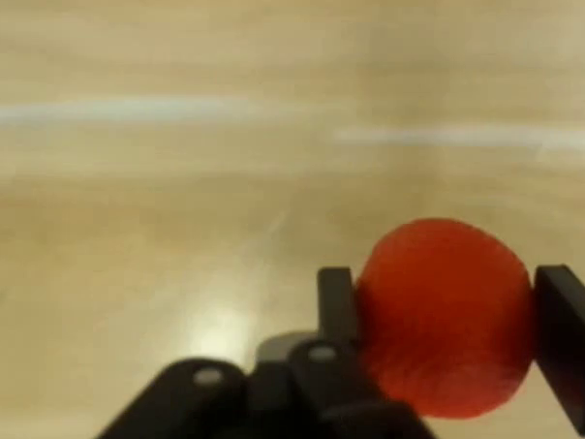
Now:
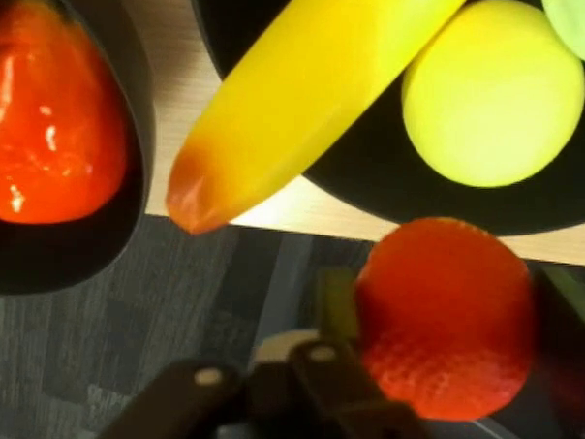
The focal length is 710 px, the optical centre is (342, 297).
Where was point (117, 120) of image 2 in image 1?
out of view
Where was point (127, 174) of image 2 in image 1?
out of view
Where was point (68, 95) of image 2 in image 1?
out of view
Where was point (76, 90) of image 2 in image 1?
out of view
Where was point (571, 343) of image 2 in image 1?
on the gripper
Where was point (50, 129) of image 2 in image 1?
out of view
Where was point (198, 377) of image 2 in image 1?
on the gripper
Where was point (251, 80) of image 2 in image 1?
out of view
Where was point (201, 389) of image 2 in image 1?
on the gripper
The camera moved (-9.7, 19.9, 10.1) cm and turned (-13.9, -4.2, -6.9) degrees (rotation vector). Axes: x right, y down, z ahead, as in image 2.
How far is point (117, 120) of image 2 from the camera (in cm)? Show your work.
Same point in image 1: out of view, so can't triangulate
Estimated depth ≈ 25.6 cm
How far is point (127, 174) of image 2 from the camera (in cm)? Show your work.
Same point in image 1: out of view, so can't triangulate
Estimated depth ≈ 28.5 cm
